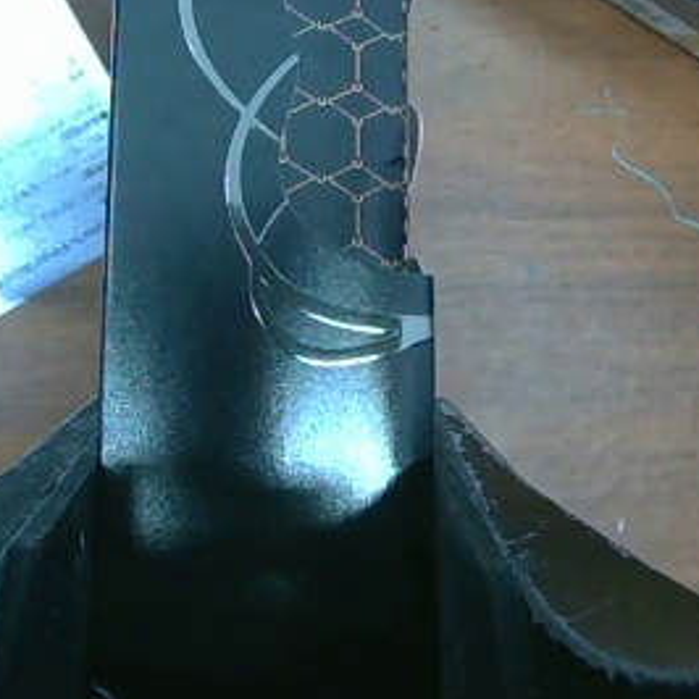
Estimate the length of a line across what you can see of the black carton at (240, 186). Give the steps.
Physical size ≈ 3.5 cm
Opposite edges: (111, 186), (405, 186)
Apparent size = 405 - 111 = 294 px
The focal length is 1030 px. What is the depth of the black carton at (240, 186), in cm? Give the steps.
Depth = focal length × physical size / apparent size = 1030 × 3.5 / 294 = 12.3 cm
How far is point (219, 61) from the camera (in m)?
0.126
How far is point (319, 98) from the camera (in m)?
0.126
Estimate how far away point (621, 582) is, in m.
0.082
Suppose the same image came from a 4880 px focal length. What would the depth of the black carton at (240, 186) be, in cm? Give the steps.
Depth = focal length × physical size / apparent size = 4880 × 3.5 / 294 = 58.1 cm
